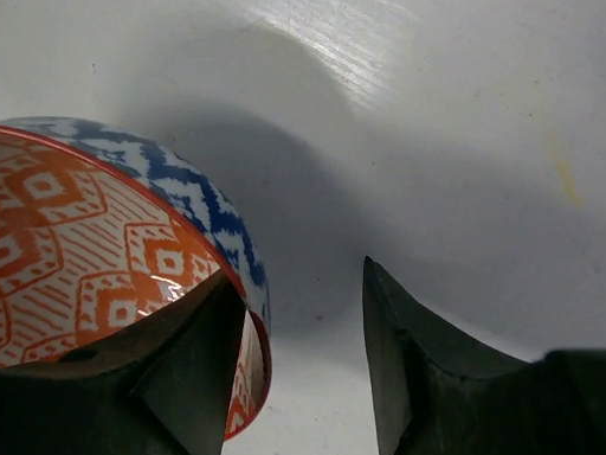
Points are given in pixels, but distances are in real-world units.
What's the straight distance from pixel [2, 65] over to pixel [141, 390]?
Straight line: 6.3 inches.
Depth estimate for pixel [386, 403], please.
3.7 inches from the camera.
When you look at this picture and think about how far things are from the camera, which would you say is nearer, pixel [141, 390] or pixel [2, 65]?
Looks like pixel [141, 390].
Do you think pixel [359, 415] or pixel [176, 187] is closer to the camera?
Pretty sure it's pixel [176, 187].
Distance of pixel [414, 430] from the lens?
The camera is 2.5 inches from pixel [414, 430].
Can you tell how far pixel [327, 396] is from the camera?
Roughly 7.6 inches.
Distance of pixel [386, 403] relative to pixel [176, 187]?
roughly 2.5 inches
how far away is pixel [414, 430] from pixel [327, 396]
Best guess: 5.4 inches.
